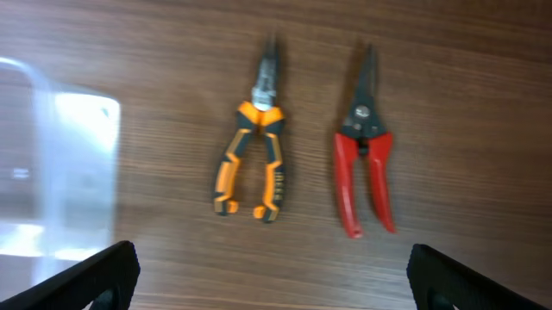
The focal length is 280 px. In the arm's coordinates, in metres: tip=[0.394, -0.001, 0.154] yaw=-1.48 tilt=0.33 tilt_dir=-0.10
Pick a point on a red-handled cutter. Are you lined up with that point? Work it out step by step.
Red-handled cutter: pixel (363, 139)
Going straight down, the gripper lands at: (262, 171)
Gap right in the picture ≈ 0.089 m
Gap up in the picture ≈ 0.032 m
Picture right, in the arm's axes = (cos(yaw), sin(yaw)) = (cos(-1.48), sin(-1.48)) = (0.091, -0.996)
Picture up, in the arm's axes = (-sin(yaw), cos(yaw)) = (0.996, 0.091)
Move = gap right * picture right + gap up * picture up = 0.089 * (0.091, -0.996) + 0.032 * (0.996, 0.091) = (0.040, -0.086) m
Target = tip + move = (0.394, -0.001) + (0.040, -0.086) = (0.434, -0.087) m
Length of the move = sqrt(0.040^2 + (-0.086)^2) = 0.095 m
Lined up (within 0.02 m)? 0.095 >= 0.02, so no
